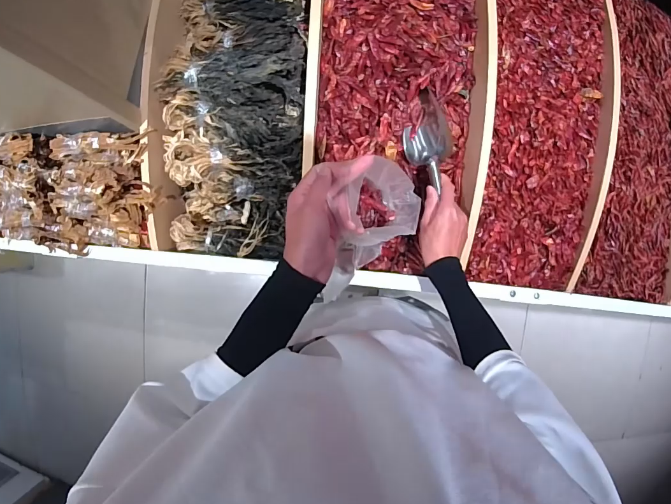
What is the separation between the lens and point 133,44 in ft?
1.588

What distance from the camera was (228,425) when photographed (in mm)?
279

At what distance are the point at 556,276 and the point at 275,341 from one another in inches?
21.07

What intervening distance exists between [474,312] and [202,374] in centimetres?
35.4

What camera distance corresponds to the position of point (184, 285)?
5.093ft

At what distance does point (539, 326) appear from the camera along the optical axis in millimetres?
1547

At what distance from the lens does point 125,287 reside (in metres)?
1.550

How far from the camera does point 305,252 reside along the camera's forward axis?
38.1 cm

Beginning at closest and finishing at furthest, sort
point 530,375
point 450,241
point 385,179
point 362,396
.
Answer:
1. point 362,396
2. point 530,375
3. point 385,179
4. point 450,241

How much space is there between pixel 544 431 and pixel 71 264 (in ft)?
6.177

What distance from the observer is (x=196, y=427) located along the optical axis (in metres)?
0.285

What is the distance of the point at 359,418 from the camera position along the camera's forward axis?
283mm

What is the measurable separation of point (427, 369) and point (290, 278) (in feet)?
0.570

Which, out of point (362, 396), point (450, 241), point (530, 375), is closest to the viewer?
point (362, 396)

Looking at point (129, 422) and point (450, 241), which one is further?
point (450, 241)

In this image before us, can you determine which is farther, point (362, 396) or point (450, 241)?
point (450, 241)

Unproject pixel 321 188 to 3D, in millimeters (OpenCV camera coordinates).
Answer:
(-15, -67, 407)

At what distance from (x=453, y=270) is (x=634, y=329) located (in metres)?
1.606

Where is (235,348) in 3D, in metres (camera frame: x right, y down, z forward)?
(-0.107, 0.102, 0.404)

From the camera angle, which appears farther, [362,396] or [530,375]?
[530,375]

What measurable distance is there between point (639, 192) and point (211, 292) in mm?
1496

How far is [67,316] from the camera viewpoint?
1585 mm

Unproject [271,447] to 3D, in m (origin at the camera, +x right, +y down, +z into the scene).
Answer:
(-0.045, 0.139, 0.253)
